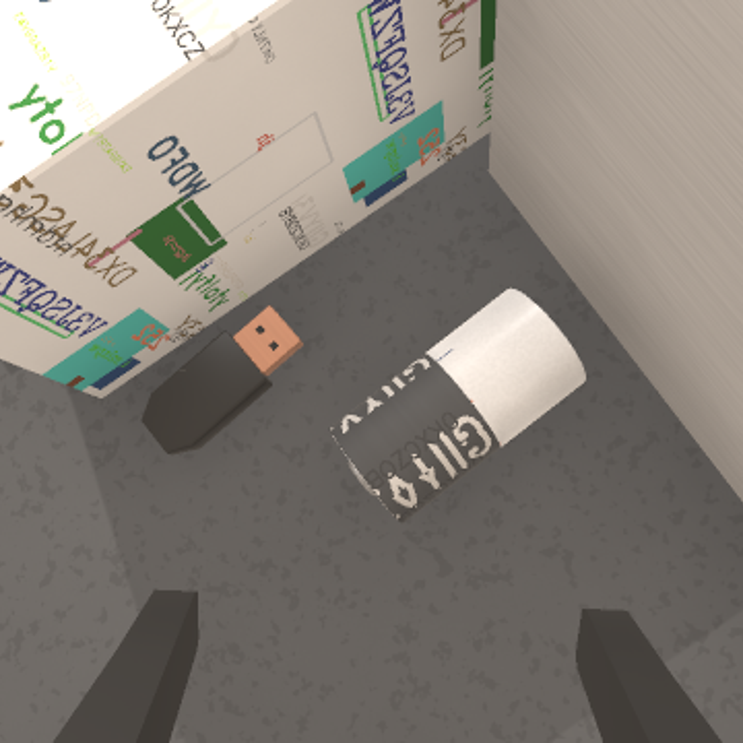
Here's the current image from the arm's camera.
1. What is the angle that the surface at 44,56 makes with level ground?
approx. 0°
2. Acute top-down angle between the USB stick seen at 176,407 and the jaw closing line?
approx. 43°
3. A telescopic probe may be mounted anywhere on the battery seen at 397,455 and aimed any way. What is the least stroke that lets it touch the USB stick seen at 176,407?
approx. 0.021 metres
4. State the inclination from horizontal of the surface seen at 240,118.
approx. 90°
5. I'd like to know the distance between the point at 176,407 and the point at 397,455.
approx. 0.059 metres
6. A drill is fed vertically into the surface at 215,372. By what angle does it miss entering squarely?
approx. 0°
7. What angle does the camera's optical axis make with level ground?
approx. 76°
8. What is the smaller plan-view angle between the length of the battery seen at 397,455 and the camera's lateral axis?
approx. 37°
